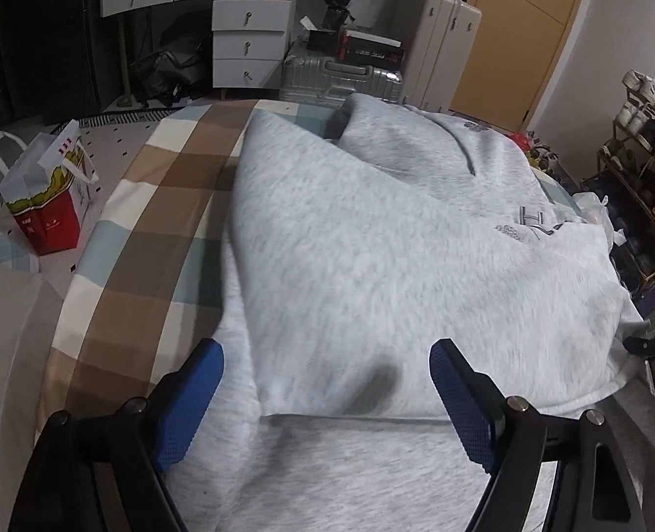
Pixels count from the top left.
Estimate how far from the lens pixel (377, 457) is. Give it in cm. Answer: 14.0 cm.
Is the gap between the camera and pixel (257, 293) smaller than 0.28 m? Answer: Yes.
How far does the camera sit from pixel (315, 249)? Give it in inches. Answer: 7.2 in.
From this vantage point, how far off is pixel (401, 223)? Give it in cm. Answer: 21.9 cm.
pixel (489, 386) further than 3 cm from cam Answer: Yes.
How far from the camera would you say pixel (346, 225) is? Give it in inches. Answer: 8.0 in.
